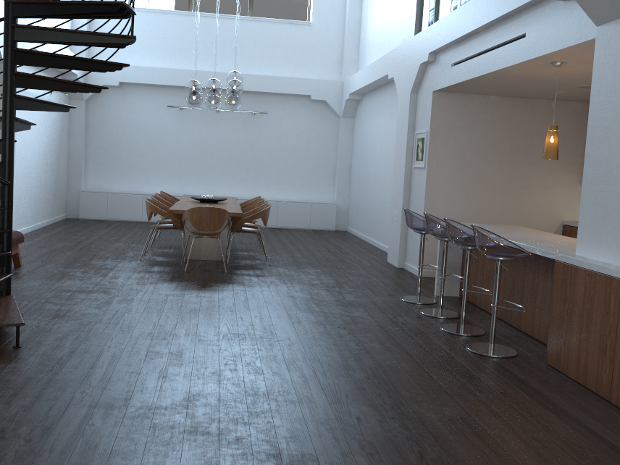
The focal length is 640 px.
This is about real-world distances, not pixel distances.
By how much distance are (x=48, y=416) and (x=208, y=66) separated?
1172 cm

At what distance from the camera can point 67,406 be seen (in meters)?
3.55

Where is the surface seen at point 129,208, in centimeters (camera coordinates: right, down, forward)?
(-391, -51, 1377)

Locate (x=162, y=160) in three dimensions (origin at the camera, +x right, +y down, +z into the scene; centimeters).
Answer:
(-329, -161, 1420)

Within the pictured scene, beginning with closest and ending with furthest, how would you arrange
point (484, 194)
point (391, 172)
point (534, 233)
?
point (534, 233), point (484, 194), point (391, 172)

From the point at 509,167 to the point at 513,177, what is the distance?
0.49ft

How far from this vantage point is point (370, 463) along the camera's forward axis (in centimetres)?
313

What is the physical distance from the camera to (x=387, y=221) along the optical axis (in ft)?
37.2

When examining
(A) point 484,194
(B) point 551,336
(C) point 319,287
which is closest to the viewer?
(B) point 551,336

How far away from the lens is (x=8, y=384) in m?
3.82

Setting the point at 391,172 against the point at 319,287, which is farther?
the point at 391,172

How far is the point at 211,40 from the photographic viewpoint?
46.1ft

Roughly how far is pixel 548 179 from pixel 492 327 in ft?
14.4

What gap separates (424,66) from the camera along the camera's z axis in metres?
8.88

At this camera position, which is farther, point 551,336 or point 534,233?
point 534,233

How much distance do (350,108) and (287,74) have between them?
64.0 inches

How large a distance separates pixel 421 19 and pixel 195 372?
659 cm

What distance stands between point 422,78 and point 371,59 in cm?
426

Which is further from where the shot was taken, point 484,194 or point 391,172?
point 391,172

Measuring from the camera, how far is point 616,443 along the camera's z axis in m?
3.57

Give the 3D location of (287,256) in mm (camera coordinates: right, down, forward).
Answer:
(-357, 365, 10010)

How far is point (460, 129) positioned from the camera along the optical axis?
28.5 feet

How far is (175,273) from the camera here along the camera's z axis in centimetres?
789
